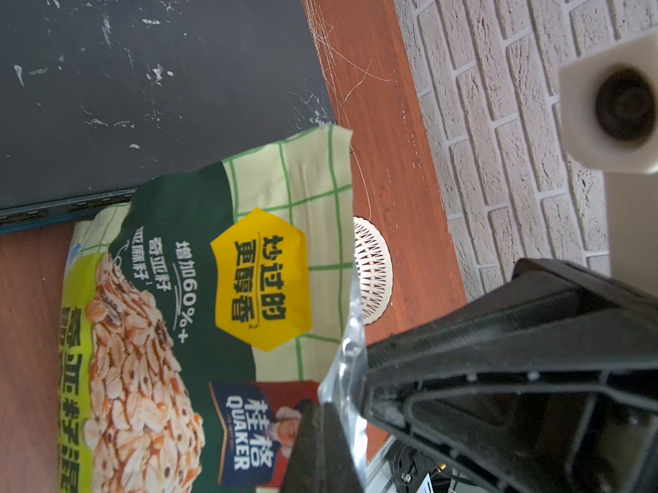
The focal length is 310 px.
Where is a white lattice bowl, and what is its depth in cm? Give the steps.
Location: (370, 251)
Endpoints: (367, 220), (381, 315)
Apparent size = √((381 − 367)² + (315 − 220)²) = 96 px
Physical size ≈ 10.8 cm
Depth = focal length × physical size ÷ apparent size = 310 × 10.8 ÷ 96 = 34.9 cm
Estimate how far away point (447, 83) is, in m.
0.631
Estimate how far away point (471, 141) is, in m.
0.622
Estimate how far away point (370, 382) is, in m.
0.096
